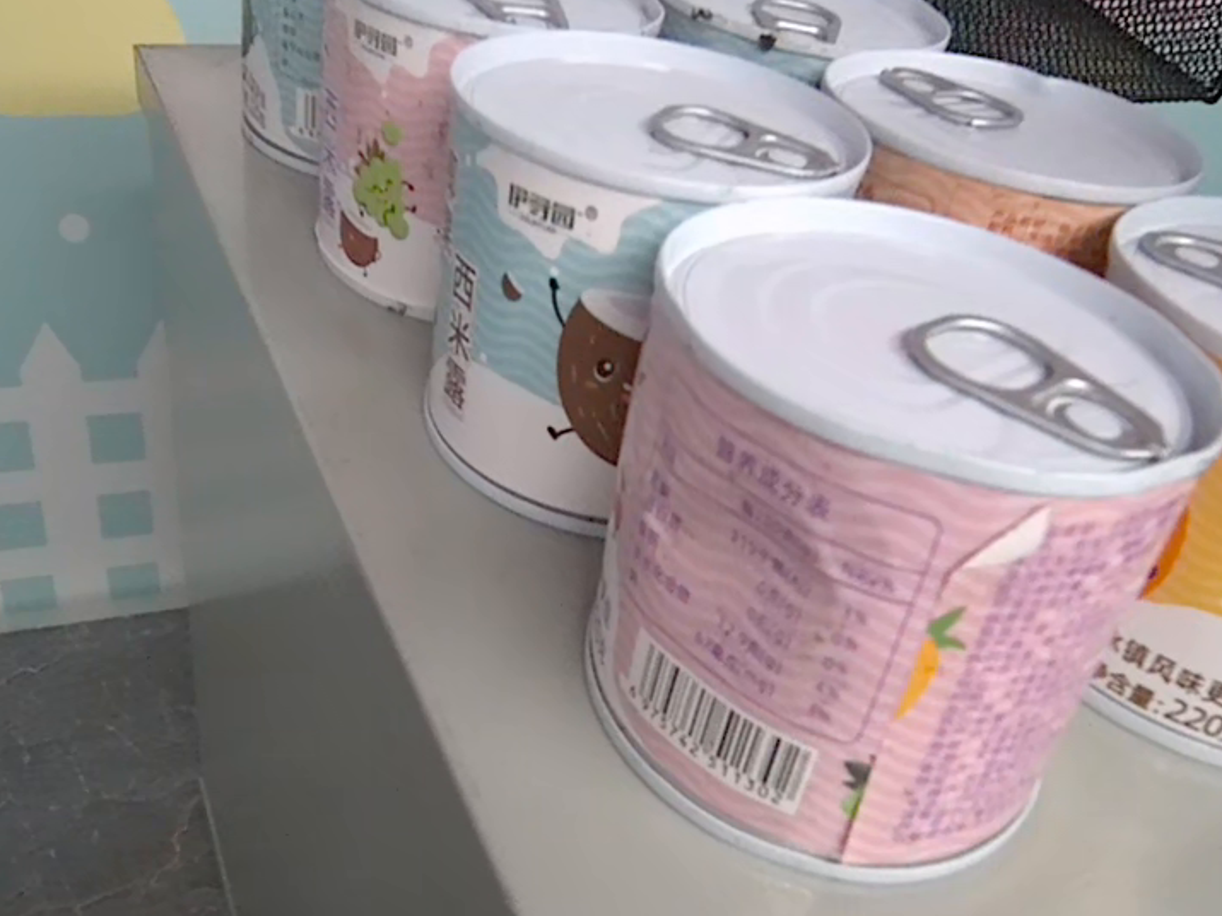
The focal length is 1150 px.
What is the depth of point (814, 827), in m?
0.152
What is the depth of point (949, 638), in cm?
13.2
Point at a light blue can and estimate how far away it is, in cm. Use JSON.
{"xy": [609, 129], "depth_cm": 19.4}
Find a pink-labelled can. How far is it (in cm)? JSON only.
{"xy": [928, 428], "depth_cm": 13.0}
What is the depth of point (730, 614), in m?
0.143
